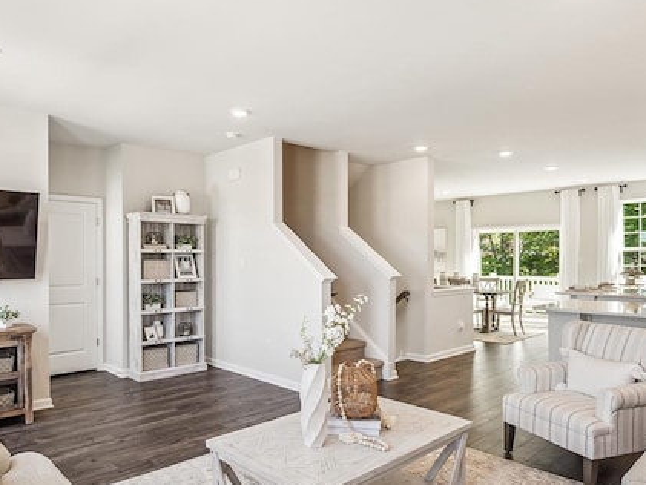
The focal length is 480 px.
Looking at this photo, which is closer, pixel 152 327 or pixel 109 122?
pixel 109 122

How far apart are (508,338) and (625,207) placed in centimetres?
340

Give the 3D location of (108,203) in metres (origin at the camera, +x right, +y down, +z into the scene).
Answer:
(-2.57, -0.47, 5.54)

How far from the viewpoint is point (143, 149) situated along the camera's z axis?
5.48m

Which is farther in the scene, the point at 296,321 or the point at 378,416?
the point at 296,321

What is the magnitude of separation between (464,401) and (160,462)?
2889 millimetres

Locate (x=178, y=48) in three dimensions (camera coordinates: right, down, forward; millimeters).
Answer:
(-898, -1200, 2942)

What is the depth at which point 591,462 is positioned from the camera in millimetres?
2863

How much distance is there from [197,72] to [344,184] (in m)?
3.03

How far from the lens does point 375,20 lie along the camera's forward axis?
2696 mm

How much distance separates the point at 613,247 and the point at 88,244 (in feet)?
28.7

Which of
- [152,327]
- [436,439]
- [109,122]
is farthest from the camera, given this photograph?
[152,327]

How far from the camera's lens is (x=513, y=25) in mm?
2805

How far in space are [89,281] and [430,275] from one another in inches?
168

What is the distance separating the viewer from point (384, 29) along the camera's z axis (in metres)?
2.81

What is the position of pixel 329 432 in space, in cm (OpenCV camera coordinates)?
(3, 95, 241)

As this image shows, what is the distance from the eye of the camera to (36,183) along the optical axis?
402 centimetres

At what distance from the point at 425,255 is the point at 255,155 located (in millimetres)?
2627

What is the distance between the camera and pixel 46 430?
3527 mm

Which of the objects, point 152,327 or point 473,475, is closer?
point 473,475

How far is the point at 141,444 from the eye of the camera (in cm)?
333

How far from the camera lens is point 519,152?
6343mm

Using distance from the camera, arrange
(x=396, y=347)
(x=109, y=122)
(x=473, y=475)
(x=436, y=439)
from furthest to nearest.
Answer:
(x=396, y=347), (x=109, y=122), (x=473, y=475), (x=436, y=439)
